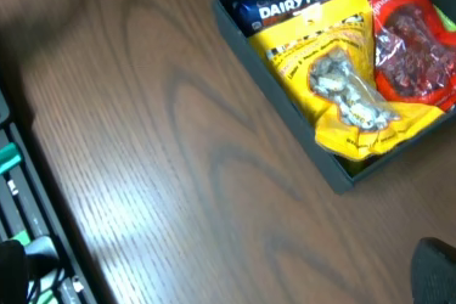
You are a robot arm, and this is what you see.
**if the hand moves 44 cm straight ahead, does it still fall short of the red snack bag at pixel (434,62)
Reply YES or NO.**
NO

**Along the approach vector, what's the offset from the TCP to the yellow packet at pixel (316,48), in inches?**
10 in

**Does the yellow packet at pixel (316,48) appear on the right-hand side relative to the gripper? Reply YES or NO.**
YES

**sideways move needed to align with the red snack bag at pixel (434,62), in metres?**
right by 0.18 m

